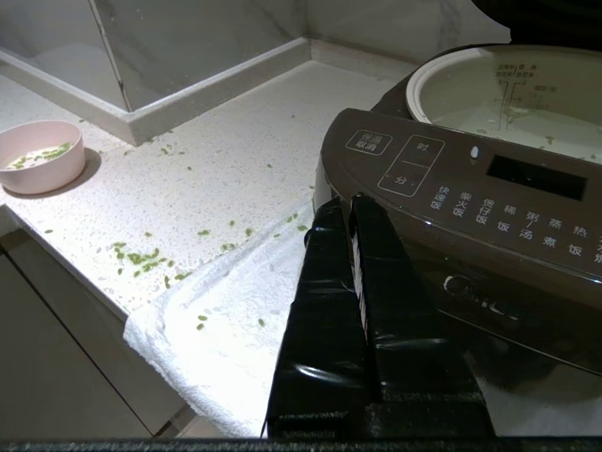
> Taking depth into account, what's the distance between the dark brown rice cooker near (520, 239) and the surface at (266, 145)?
It's about 460 mm.
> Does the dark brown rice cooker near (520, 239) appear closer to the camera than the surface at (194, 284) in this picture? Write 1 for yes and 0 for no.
1
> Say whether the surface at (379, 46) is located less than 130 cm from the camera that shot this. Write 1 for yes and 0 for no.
1
